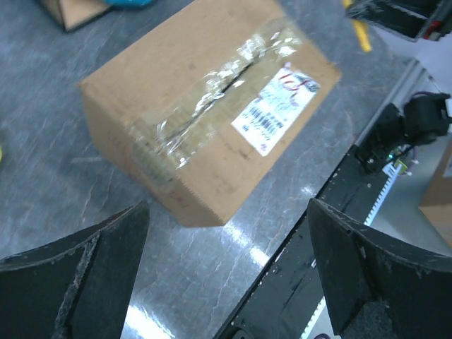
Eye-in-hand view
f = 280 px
### So how far is the label at [265, 119] from the box at [195, 111]?
The vector from the label at [265, 119] to the box at [195, 111] has a length of 0.080 metres.

### Confirm or deny: the label at [265, 119] is wider than 0.03 metres. Write 1 for yes and 0 for no.
1

### How far from the camera would you say the label at [265, 119] is?
The distance between the camera and the label at [265, 119] comes out to 0.305 metres.

